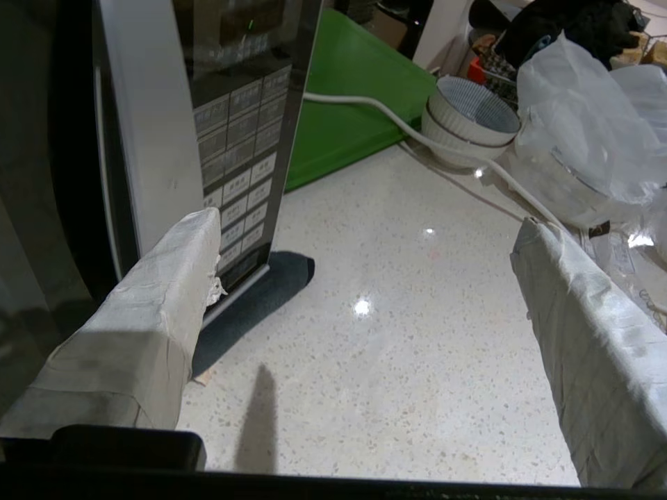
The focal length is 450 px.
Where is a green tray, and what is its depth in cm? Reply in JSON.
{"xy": [358, 68], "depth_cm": 64.7}
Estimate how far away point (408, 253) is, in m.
0.46
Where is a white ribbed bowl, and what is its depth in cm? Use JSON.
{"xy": [470, 110], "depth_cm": 52.7}
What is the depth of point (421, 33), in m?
1.38
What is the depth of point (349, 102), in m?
0.58
